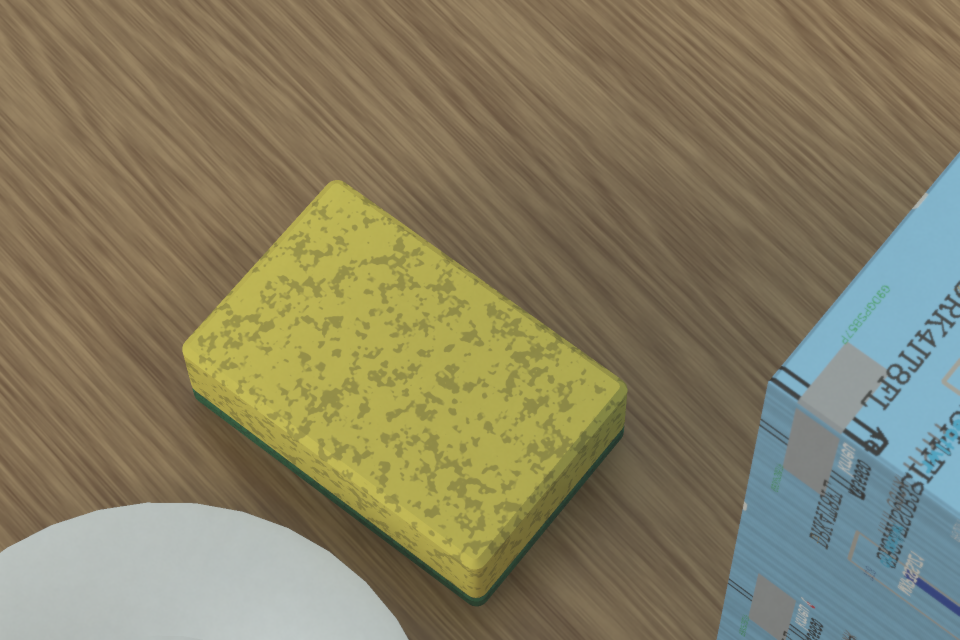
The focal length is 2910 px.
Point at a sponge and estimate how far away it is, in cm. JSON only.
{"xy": [406, 391], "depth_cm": 73.9}
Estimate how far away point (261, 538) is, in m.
0.741
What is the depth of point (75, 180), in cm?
80.1
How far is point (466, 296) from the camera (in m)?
0.750
